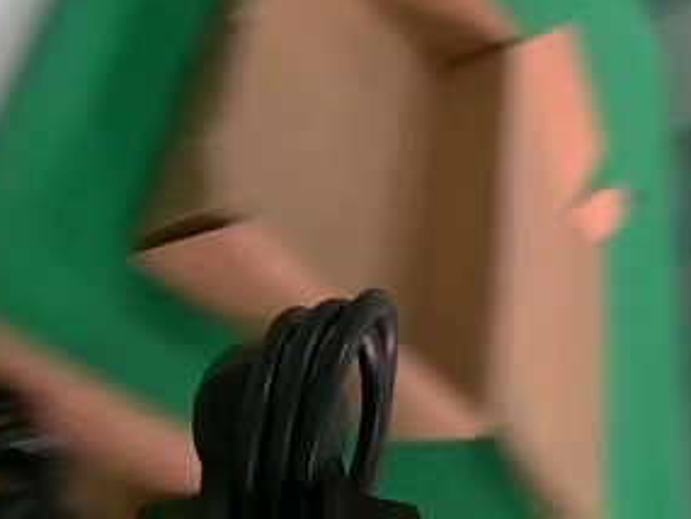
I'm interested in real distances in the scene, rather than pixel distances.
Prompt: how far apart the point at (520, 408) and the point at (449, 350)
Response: 0.053 metres

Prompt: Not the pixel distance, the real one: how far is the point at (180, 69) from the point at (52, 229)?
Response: 0.109 metres

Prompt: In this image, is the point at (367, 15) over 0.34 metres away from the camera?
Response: yes

